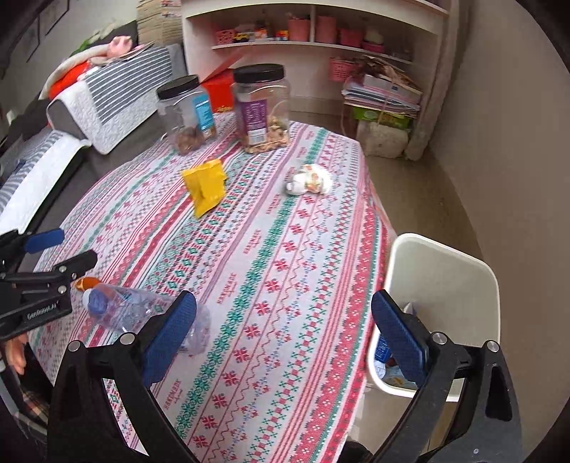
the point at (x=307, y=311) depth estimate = 22.8 centimeters
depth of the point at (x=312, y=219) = 30.5 centimeters
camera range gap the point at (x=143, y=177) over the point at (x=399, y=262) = 5.8 centimeters
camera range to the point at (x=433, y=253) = 28.7 centimeters
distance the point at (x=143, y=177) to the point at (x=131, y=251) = 19.3 centimeters
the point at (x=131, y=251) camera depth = 27.2 centimeters
